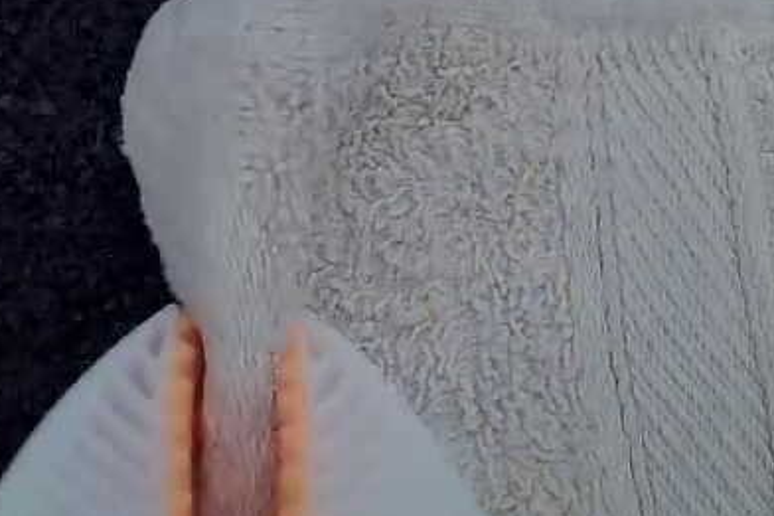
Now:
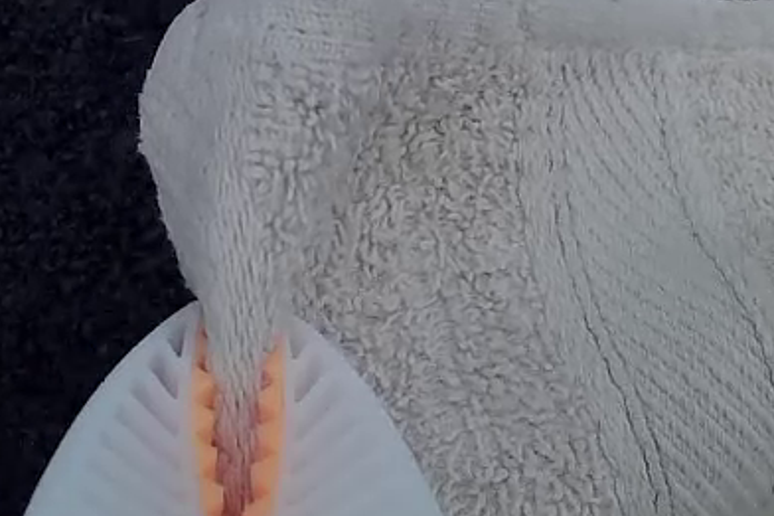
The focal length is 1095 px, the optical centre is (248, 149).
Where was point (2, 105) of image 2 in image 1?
out of view
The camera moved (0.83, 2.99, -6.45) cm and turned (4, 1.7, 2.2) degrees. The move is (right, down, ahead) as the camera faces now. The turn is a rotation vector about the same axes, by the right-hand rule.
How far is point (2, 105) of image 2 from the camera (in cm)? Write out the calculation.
Match in image 1: out of view, so can't triangulate
Depth ≈ 17.5 cm
